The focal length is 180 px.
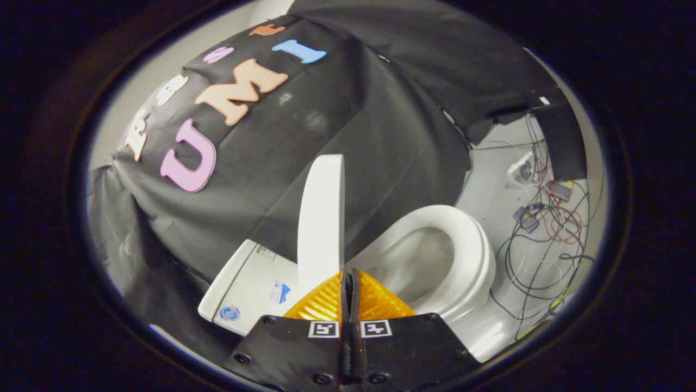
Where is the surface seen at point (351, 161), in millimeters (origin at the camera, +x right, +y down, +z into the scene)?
(0, -199, 722)

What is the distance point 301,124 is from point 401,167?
492 millimetres

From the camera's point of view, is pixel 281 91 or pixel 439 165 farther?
pixel 439 165

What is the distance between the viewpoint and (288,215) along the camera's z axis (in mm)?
673

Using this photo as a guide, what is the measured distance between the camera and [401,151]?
78.4cm

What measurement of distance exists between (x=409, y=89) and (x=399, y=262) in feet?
3.330

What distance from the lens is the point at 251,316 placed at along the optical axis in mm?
235

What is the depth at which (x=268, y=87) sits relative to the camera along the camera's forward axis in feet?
1.748

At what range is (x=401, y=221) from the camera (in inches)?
17.94

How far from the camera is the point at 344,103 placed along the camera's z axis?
0.689 metres

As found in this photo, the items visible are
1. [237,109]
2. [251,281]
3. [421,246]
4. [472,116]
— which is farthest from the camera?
[472,116]

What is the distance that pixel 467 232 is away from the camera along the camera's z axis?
0.850 ft

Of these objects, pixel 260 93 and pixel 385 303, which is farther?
pixel 260 93

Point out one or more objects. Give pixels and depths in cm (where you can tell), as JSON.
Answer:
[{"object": "tank", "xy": [247, 286], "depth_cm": 30.2}, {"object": "open seat", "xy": [461, 245], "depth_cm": 25.7}, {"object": "toilet lid", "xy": [321, 218]}]

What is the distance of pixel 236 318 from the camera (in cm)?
21.5

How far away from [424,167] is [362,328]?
2.882ft

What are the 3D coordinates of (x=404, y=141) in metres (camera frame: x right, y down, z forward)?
(0.253, -0.342, 0.785)

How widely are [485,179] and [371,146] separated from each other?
63.7 centimetres
